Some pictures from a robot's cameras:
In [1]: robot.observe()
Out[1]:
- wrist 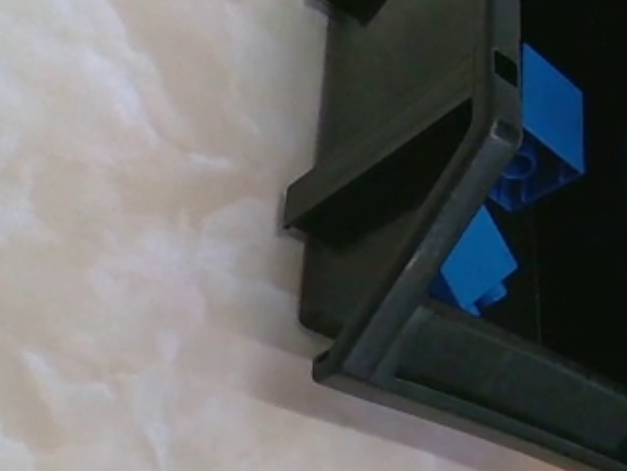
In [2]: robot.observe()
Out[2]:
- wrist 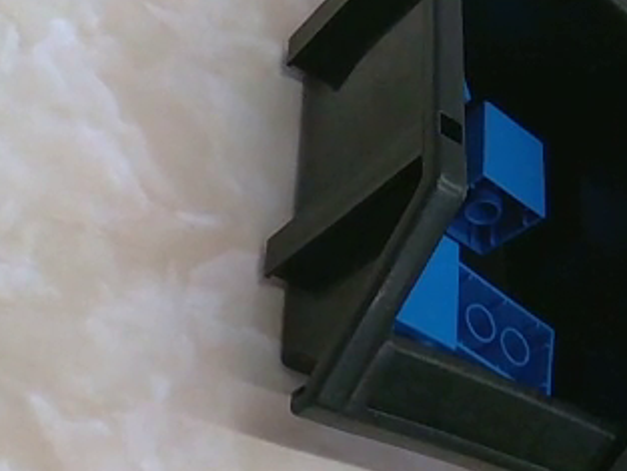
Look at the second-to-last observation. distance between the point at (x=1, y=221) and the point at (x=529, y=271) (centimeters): 18.5
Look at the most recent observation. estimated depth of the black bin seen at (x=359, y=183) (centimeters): 21.4
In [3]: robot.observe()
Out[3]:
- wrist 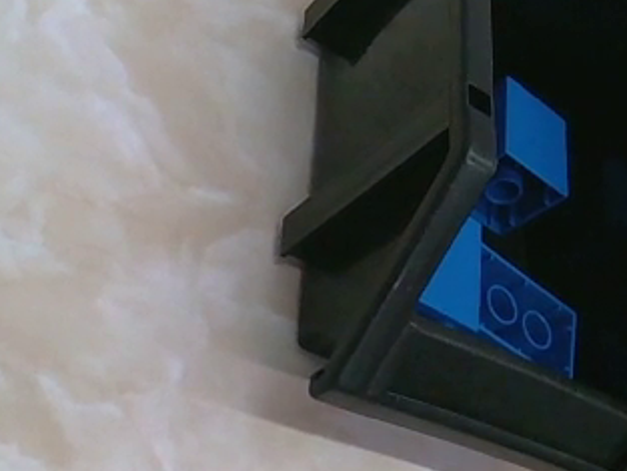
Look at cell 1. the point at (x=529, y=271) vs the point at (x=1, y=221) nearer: point at (x=1, y=221)
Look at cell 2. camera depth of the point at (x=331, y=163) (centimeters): 26.1
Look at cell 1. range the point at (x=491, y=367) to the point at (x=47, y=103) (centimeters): 12.6
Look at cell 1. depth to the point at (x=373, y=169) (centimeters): 19.4
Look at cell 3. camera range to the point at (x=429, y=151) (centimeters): 18.8
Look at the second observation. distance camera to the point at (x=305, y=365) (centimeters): 22.2
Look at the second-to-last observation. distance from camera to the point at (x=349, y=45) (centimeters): 28.2
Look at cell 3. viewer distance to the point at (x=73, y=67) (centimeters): 22.0
